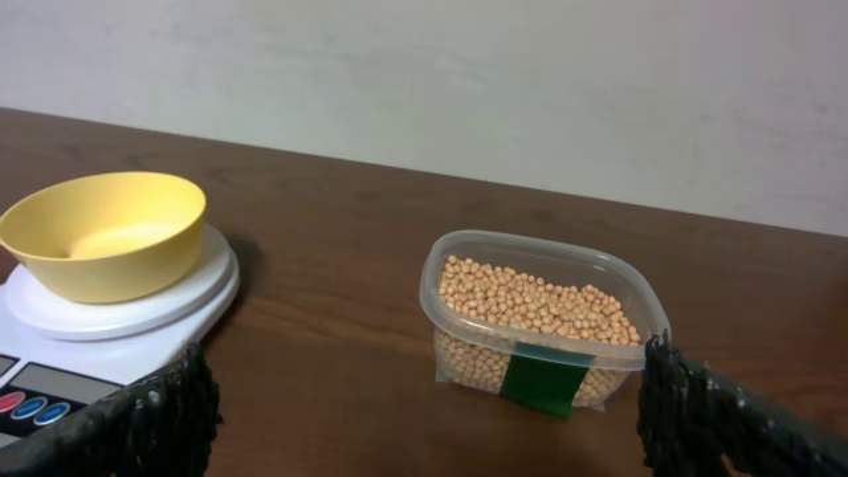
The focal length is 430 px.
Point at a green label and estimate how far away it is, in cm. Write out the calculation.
Pixel: (543, 382)
Edges: (508, 364), (577, 387)
Span in pixels = sqrt((577 - 508)^2 + (387 - 364)^2) = 73 px
Real span ≈ 4.6 cm
Distance from the camera = focal length * real span / span in pixels = 430 * 4.6 / 73 = 27.1 cm
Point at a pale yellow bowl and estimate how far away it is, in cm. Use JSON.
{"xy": [101, 232], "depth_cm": 31.5}
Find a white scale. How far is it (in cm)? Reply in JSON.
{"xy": [81, 349], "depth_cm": 25.8}
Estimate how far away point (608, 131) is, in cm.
55.1
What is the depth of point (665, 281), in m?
0.424
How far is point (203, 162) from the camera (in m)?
0.573
